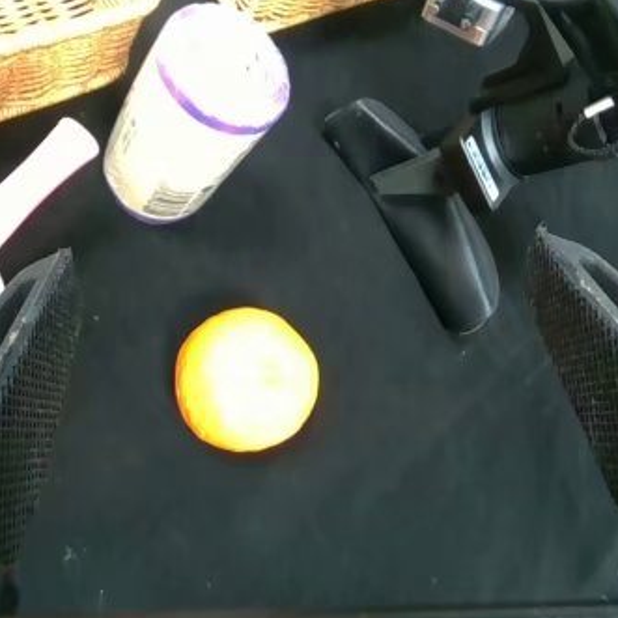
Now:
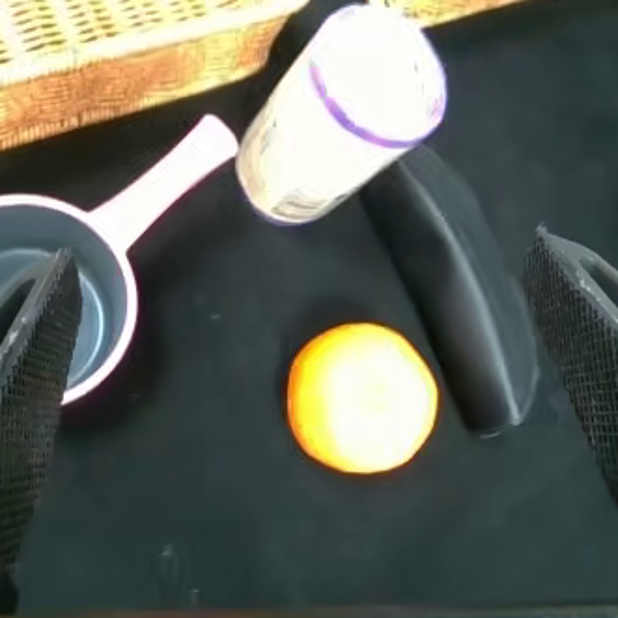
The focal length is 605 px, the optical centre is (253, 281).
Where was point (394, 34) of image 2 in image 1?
[233, 26]
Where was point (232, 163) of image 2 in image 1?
[98, 165]
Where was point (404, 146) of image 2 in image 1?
[255, 132]
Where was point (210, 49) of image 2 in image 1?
[65, 56]
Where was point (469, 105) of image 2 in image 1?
[320, 101]
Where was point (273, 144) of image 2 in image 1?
[133, 141]
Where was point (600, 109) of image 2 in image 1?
[444, 97]
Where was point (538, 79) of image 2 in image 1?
[386, 73]
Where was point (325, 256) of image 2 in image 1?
[202, 250]
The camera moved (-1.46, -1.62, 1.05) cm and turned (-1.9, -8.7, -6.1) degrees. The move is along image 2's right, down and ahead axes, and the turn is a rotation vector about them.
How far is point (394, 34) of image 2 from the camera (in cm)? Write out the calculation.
In image 1: (233, 26)
Lens distortion: small
Without the rotation = (233, 26) rotated by (1.9, 8.7, 6.1) degrees = (355, 4)
Shift in x = 355 - 394 = -39 px
Pixels from centre = 355 - 253 = 102 px
Depth = (focal length * move right - pixels from centre * move ahead) / shift = (605 * (-1.46) - 102 * 1.05) / (-39) = (-883.3 - 107.1) / (-39) = -990.4 / (-39) = 25.4 cm
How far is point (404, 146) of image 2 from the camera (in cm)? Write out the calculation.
In image 1: (255, 132)
Lens distortion: small
Without the rotation = (255, 132) rotated by (1.9, 8.7, 6.1) degrees = (365, 114)
Shift in x = 365 - 404 = -39 px
Pixels from centre = 365 - 253 = 112 px
Depth = (focal length * move right - pixels from centre * move ahead) / shift = (605 * (-1.46) - 112 * 1.05) / (-39) = (-883.3 - 117.6) / (-39) = -1000.9 / (-39) = 25.7 cm
